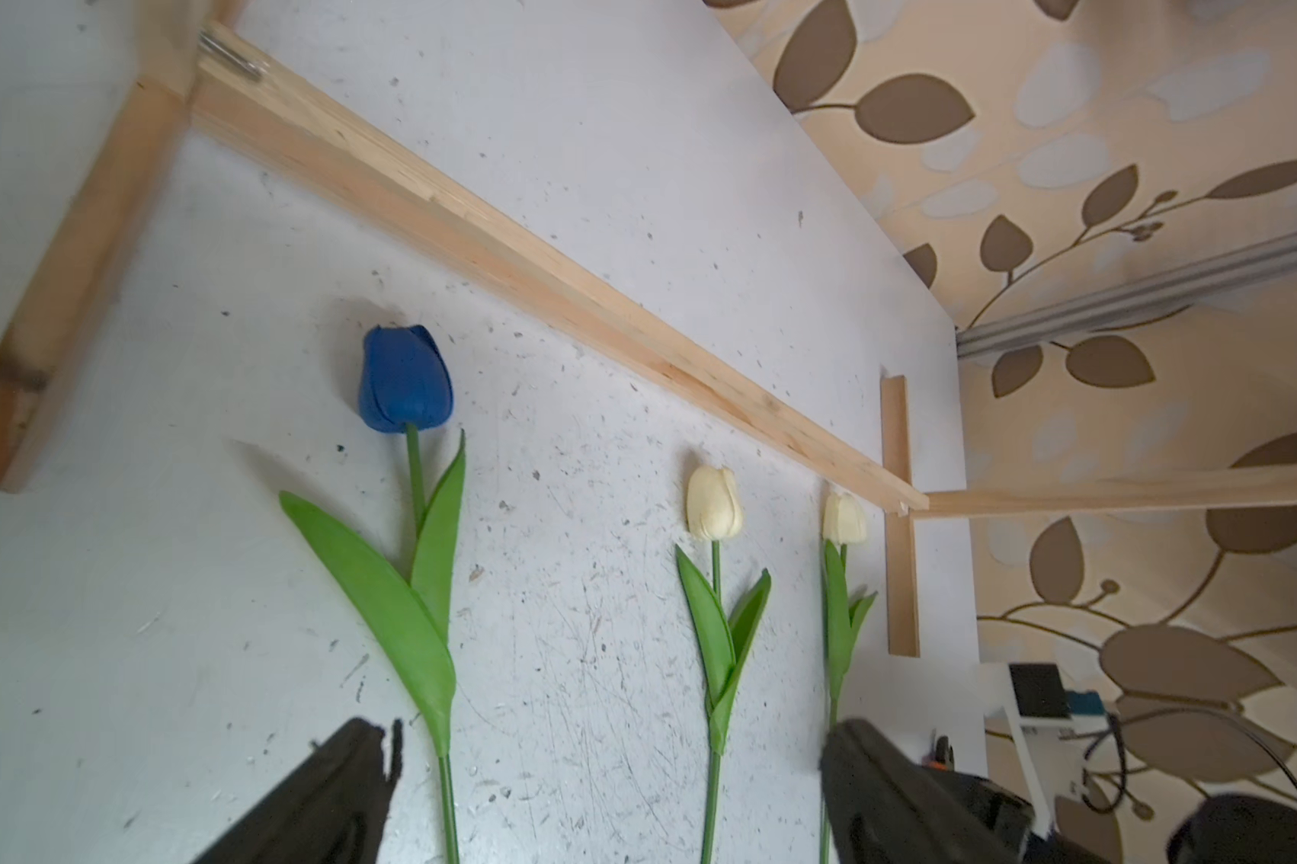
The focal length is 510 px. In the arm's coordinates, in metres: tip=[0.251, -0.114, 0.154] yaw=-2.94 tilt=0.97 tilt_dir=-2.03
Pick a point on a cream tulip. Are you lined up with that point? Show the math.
Cream tulip: at (715, 512)
Going straight down, the gripper lands at: (366, 665)
Gap right in the picture ≈ 0.182 m
Gap up in the picture ≈ 0.069 m
Picture right, in the arm's axes = (cos(yaw), sin(yaw)) = (cos(-2.94), sin(-2.94)) = (-0.980, -0.200)
Picture up, in the arm's axes = (-sin(yaw), cos(yaw)) = (0.200, -0.980)
Move = gap right * picture right + gap up * picture up = 0.182 * (-0.980, -0.200) + 0.069 * (0.200, -0.980) = (-0.165, -0.104) m
Goal = tip + move = (0.251, -0.114) + (-0.165, -0.104) = (0.086, -0.218) m
Distance to move = sqrt((-0.165)^2 + (-0.104)^2) = 0.195 m
Lined up (within 0.02 m)? 0.195 >= 0.02, so no
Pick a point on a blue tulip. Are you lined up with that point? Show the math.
Blue tulip: at (405, 392)
Going straight down, the gripper lands at: (366, 665)
Gap right in the picture ≈ -0.005 m, after correcting for the viewing angle (in raw pixels, the point is right of the landing spot)
Gap up in the picture ≈ 0.097 m
Picture right, in the arm's axes = (cos(yaw), sin(yaw)) = (cos(-2.94), sin(-2.94)) = (-0.980, -0.200)
Picture up, in the arm's axes = (-sin(yaw), cos(yaw)) = (0.200, -0.980)
Move = gap right * picture right + gap up * picture up = -0.005 * (-0.980, -0.200) + 0.097 * (0.200, -0.980) = (0.024, -0.094) m
Goal = tip + move = (0.251, -0.114) + (0.024, -0.094) = (0.275, -0.208) m
Distance to move = sqrt(0.024^2 + (-0.094)^2) = 0.097 m
Lined up (within 0.02 m)? 0.097 >= 0.02, so no
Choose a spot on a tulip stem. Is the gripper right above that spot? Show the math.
Tulip stem: at (415, 462)
Going straight down, the gripper lands at: (366, 665)
Gap right in the picture ≈ 0.006 m
Gap up in the picture ≈ 0.075 m
Picture right, in the arm's axes = (cos(yaw), sin(yaw)) = (cos(-2.94), sin(-2.94)) = (-0.980, -0.200)
Picture up, in the arm's axes = (-sin(yaw), cos(yaw)) = (0.200, -0.980)
Move = gap right * picture right + gap up * picture up = 0.006 * (-0.980, -0.200) + 0.075 * (0.200, -0.980) = (0.009, -0.075) m
Goal = tip + move = (0.251, -0.114) + (0.009, -0.075) = (0.260, -0.189) m
Distance to move = sqrt(0.009^2 + (-0.075)^2) = 0.076 m
Lined up (within 0.02 m)? 0.076 >= 0.02, so no
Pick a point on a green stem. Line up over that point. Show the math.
Green stem: at (715, 756)
Going straight down, the gripper lands at: (366, 665)
Gap right in the picture ≈ 0.207 m
Gap up in the picture ≈ -0.067 m
Picture right, in the arm's axes = (cos(yaw), sin(yaw)) = (cos(-2.94), sin(-2.94)) = (-0.980, -0.200)
Picture up, in the arm's axes = (-sin(yaw), cos(yaw)) = (0.200, -0.980)
Move = gap right * picture right + gap up * picture up = 0.207 * (-0.980, -0.200) + (-0.067) * (0.200, -0.980) = (-0.216, 0.024) m
Goal = tip + move = (0.251, -0.114) + (-0.216, 0.024) = (0.035, -0.090) m
Distance to move = sqrt((-0.216)^2 + 0.024^2) = 0.217 m
Lined up already (within 0.02 m)? 0.217 >= 0.02, so no
